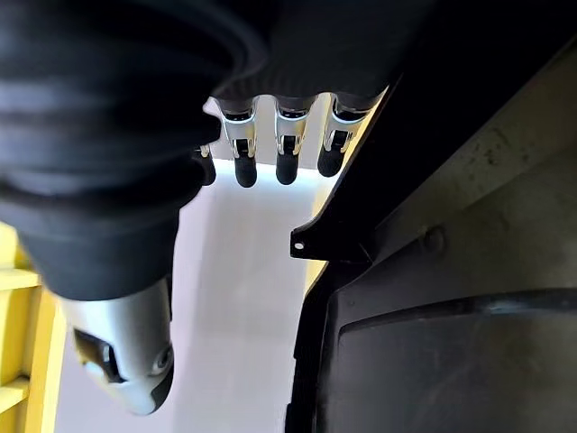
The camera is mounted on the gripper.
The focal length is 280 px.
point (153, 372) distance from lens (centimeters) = 7.9
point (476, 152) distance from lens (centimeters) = 8.6
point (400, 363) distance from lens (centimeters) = 10.5
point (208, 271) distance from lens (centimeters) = 56.5
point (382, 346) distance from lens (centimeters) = 12.0
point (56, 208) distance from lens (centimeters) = 5.0
